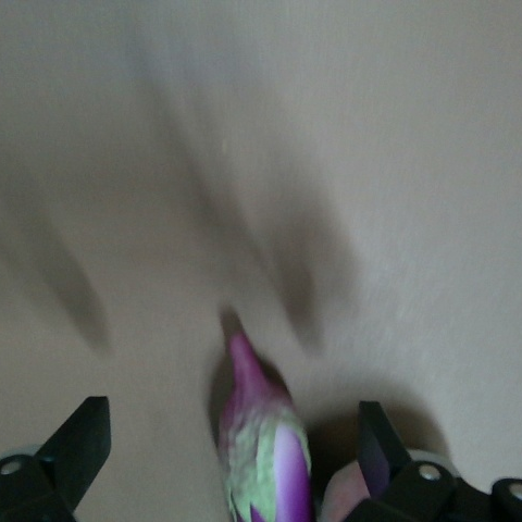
Tell me the sideways offset of the peach at [344, 495] relative to the end effector. [inches] Just the number. Count right as positive.
=> +1.7
Would lining up on the eggplant at [263, 436] mean heading right? True or false?
=> True.
Need the vertical delta between the gripper's pointing axis and the eggplant at [263, 436] in end-effector coordinates. [inches] Just the number. Positive means up.
=> -0.2
